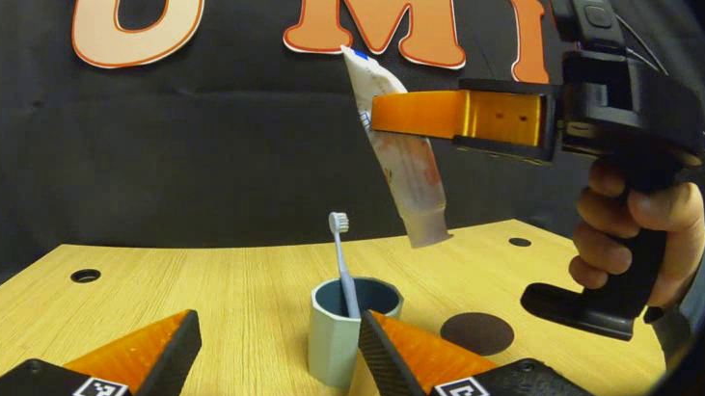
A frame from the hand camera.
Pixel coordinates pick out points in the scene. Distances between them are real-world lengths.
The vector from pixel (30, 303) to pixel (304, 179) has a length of 57 cm.
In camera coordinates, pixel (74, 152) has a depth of 41 cm.
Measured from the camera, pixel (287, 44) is 48 cm away.
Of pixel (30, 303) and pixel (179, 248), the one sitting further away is pixel (179, 248).
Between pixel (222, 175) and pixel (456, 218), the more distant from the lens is pixel (456, 218).
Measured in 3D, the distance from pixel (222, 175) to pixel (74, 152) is 31 cm.
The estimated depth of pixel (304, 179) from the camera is 59 cm.
